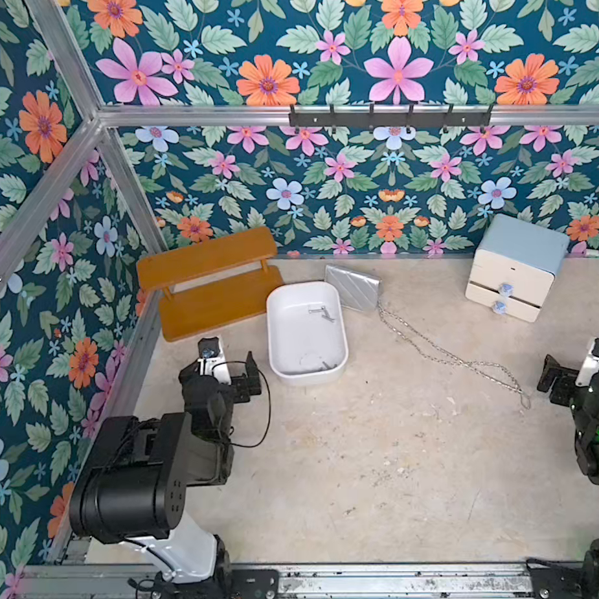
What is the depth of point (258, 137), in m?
1.007
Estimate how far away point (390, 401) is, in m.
0.975
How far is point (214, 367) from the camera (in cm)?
80.6
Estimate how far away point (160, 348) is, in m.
1.047
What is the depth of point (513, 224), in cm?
107.5
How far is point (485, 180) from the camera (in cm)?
109.6
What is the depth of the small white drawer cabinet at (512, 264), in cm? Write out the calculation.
Physical size ≈ 18.0 cm
Edge pixels: (471, 249), (553, 280)
Size in pixels = √((553 − 471)² + (280 − 249)²) = 88 px
Focal length ≈ 470 px
Depth = focal length × physical size ÷ size in pixels = 470 × 18.0 ÷ 88 = 96.1 cm
